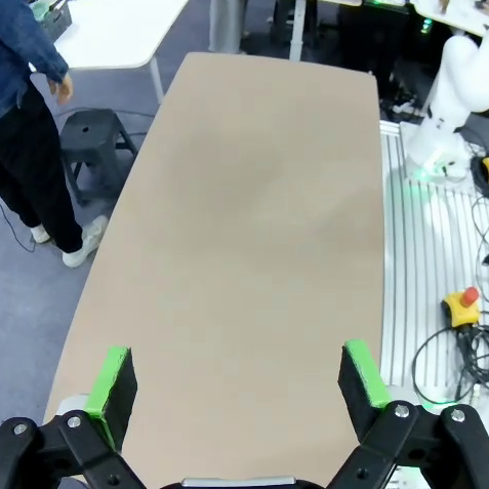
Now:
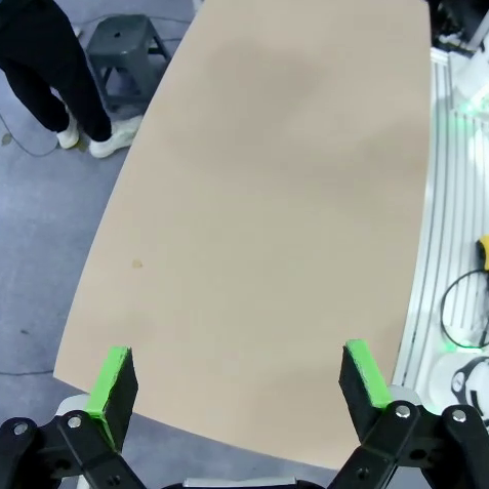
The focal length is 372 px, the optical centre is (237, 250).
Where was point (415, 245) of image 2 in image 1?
[378, 314]
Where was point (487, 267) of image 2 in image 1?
[454, 323]
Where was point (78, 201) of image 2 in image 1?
[53, 294]
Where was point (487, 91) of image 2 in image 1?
[438, 155]
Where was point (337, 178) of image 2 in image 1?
[297, 259]
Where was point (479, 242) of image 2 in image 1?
[443, 302]
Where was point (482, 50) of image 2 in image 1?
[429, 116]
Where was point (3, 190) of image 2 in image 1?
out of view
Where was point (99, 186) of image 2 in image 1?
[73, 279]
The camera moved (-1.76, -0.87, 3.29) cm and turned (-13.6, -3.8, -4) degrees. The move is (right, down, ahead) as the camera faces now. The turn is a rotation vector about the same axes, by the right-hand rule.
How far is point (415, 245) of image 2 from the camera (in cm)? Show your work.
Match in image 1: (378, 314)
Lens distortion: too large to triangulate
Depth ≈ 64.6 cm
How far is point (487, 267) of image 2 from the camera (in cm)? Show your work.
Match in image 1: (454, 323)
Lens distortion: too large to triangulate
Depth ≈ 72.2 cm
